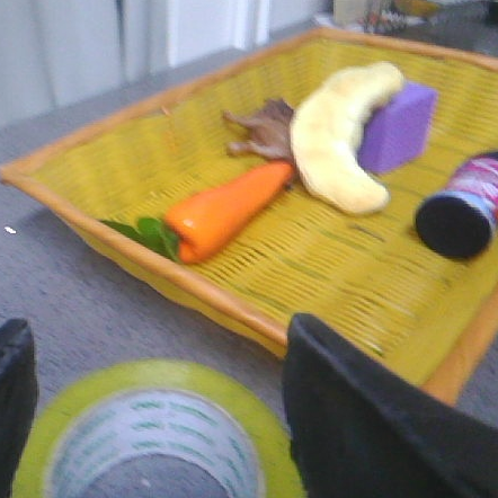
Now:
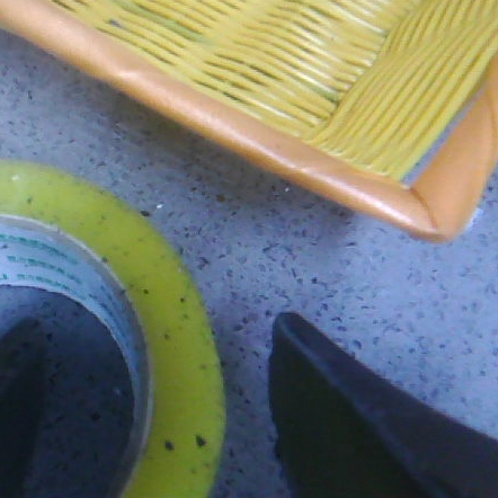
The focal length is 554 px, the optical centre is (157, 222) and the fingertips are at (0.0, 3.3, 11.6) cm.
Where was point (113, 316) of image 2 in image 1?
[234, 462]
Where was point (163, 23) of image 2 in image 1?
[265, 300]
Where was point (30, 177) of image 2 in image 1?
[192, 370]
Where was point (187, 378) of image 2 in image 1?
[284, 488]
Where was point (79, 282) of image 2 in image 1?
[213, 443]
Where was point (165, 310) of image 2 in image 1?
[270, 449]
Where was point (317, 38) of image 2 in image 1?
[369, 317]
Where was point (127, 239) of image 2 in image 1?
[248, 408]
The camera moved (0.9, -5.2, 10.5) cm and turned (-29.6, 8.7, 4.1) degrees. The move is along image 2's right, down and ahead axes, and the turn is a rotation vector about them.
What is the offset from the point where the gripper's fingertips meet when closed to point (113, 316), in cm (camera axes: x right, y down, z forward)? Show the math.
Same point in image 1: (234, 462)
Lens distortion: small
Corrected for the turn = (234, 462) rotated by (29.6, -8.7, -4.1) degrees = (151, 158)
Shift in y = 158 - 316 = -158 px
Pixels from centre = 158 - 222 = -64 px
Depth = (focal length * move down - pixels from centre * move ahead) / shift = (554 * (-5.2) - (-64) * 10.5) / (-158) = (-2880.8 - (-672)) / (-158) = -2208.8 / (-158) = 14.0 cm
Right of the camera = (x - centre x) * depth / focal length = (113 - 157) * 14.0 / 554 = -1.1 cm
Down from the camera = (y - centre y) * depth / focal length = (316 - 222) * 14.0 / 554 = 2.4 cm
Offset = (right, down, depth) - fingertips = (-1.1, 2.4, 14.0) - (0.0, 3.3, 11.6) = (-1.1, -0.9, 2.4) cm
If I closed now, would that point be between the fingertips? no
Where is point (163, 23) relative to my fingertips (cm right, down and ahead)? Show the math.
Same point in image 1: (265, 300)
Lens distortion: small
Corrected for the turn = (265, 300) rotated by (29.6, -8.7, -4.1) degrees = (177, -2)
Shift in y = -2 - 23 = -25 px
Pixels from centre = -2 - 222 = -224 px
Depth = (focal length * move down - pixels from centre * move ahead) / shift = (554 * (-5.2) - (-224) * 10.5) / (-25) = (-2880.8 - (-2352)) / (-25) = -528.8 / (-25) = 21.2 cm
Right of the camera = (x - centre x) * depth / focal length = (163 - 157) * 21.2 / 554 = 0.2 cm
Down from the camera = (y - centre y) * depth / focal length = (23 - 222) * 21.2 / 554 = -7.6 cm
Offset = (right, down, depth) - fingertips = (0.2, -7.6, 21.2) - (0.0, 3.3, 11.6) = (0.2, -10.9, 9.6) cm
If I closed now, would that point be between the fingertips? no
